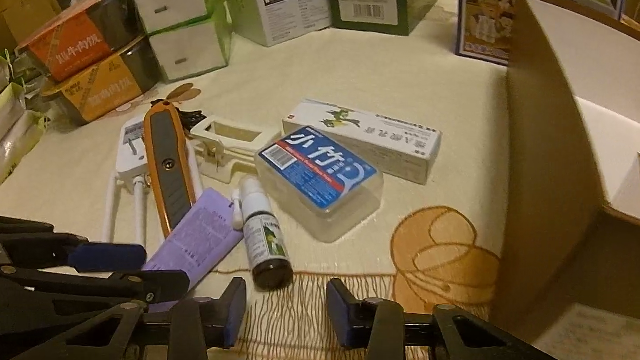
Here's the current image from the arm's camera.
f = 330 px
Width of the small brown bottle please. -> 2 cm
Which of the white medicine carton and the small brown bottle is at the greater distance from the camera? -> the white medicine carton
